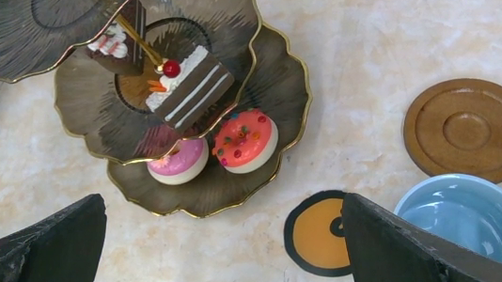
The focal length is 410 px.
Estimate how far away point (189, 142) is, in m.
0.426
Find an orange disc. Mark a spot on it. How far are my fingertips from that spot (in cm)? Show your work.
Where the fingertips would meet: at (223, 201), depth ≈ 14.9 cm
Orange disc: at (317, 233), depth ≈ 39.1 cm
Ahead = object depth - fingertip depth = 39.1 - 14.9 = 24.2 cm
Right of the fingertips ≈ 8.4 cm
Down from the fingertips ≈ 6.5 cm
Distance = sqrt(ahead^2 + right^2 + down^2) = sqrt(24.2^2 + 8.4^2 + 6.5^2) = 26.4 cm
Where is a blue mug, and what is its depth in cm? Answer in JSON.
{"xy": [464, 216], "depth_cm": 34.3}
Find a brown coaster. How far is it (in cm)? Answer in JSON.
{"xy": [470, 131], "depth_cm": 37.9}
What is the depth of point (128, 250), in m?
0.449
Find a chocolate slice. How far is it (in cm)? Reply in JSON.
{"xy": [192, 91], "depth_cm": 31.2}
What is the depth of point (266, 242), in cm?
40.4
